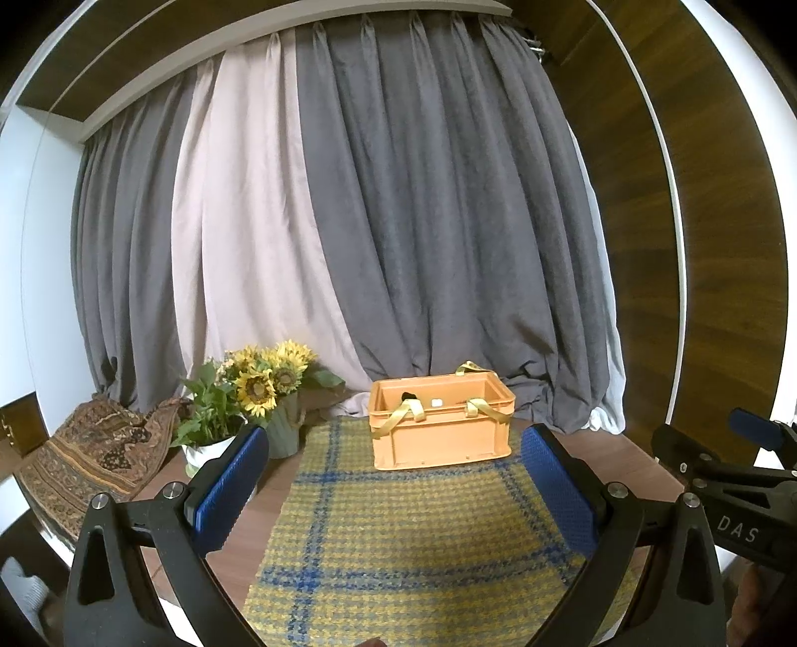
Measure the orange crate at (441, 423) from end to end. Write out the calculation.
Physical span ≈ 28.3 cm
Edge pixels: (369, 423), (514, 407)
Span in pixels = √((514 − 369)² + (423 − 407)²) = 146 px
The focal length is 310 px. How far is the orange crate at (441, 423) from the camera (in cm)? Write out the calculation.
Depth = focal length × physical span ÷ span in pixels = 310 × 28.3 ÷ 146 = 60.1 cm
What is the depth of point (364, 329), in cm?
76.9
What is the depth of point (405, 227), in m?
0.699
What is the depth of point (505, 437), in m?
0.589
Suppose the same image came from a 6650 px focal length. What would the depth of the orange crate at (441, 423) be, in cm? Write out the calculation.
Depth = focal length × physical span ÷ span in pixels = 6650 × 28.3 ÷ 146 = 1289.0 cm
